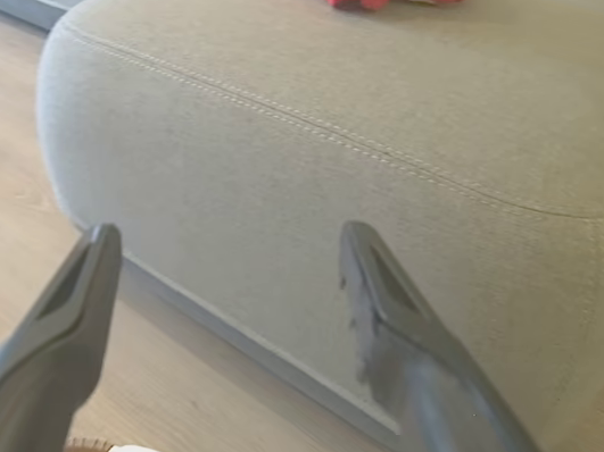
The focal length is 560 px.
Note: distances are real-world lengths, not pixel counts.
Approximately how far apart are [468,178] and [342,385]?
21.6 centimetres

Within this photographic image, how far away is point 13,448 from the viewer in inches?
2.57

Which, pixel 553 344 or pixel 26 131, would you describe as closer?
pixel 553 344

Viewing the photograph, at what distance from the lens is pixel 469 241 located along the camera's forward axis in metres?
0.358

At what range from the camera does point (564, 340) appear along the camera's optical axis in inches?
14.57

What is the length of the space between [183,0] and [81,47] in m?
0.104

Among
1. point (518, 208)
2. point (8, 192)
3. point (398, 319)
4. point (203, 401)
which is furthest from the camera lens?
point (8, 192)

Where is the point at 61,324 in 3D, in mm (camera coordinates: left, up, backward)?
(35, -14, -79)

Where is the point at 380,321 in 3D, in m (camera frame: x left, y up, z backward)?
(-0.011, -0.014, -0.087)

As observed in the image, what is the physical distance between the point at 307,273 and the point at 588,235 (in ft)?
0.615

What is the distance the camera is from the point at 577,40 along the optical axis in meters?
0.465

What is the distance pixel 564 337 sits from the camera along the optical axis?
36.9 cm

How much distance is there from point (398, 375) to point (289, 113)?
1.090 ft

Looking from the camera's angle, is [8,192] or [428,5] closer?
[428,5]

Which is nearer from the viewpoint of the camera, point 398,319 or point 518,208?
point 398,319

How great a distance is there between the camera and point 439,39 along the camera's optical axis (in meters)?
0.438

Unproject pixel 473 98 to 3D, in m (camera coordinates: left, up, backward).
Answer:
(-0.117, 0.088, -0.389)

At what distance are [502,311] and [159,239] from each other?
0.307m

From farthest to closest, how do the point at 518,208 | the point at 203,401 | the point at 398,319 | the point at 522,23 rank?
the point at 203,401 > the point at 522,23 > the point at 518,208 > the point at 398,319

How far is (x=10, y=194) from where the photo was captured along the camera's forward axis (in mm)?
802

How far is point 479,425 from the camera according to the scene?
0.070 m

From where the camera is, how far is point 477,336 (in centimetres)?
38.0

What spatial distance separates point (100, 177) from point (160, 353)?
0.219m
